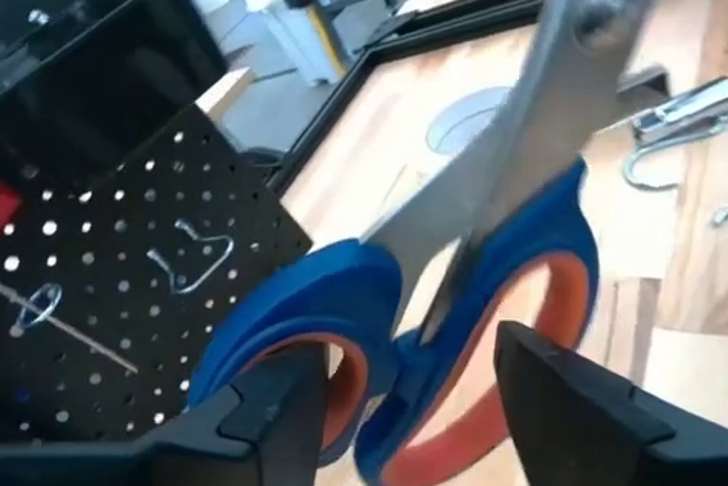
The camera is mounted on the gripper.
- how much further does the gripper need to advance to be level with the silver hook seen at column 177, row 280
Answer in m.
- 0.196 metres
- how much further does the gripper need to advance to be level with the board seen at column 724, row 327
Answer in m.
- 0.104 metres
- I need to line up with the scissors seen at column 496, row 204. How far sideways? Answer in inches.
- 0.6 inches to the right
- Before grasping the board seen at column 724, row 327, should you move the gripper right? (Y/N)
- Y
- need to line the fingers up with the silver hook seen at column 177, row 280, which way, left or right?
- Left
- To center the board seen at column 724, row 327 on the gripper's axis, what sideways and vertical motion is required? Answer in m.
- 0.148 metres to the right and 0.049 metres down
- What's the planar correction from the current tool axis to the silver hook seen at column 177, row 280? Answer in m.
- 0.138 metres to the left and 0.064 metres down
